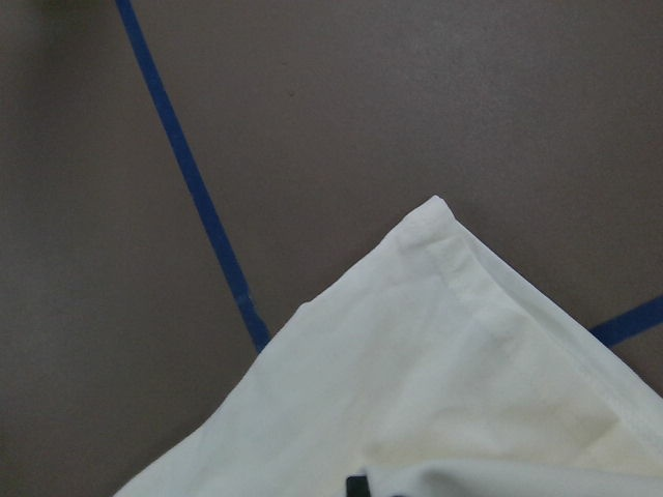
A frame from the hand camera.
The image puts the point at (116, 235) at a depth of 28.4 cm.
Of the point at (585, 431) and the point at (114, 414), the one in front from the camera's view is the point at (585, 431).
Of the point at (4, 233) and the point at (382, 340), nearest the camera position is the point at (382, 340).
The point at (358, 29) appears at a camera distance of 26.8 cm.
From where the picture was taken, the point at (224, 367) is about 24.8 cm away.
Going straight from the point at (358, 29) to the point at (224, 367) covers 19.8 cm.
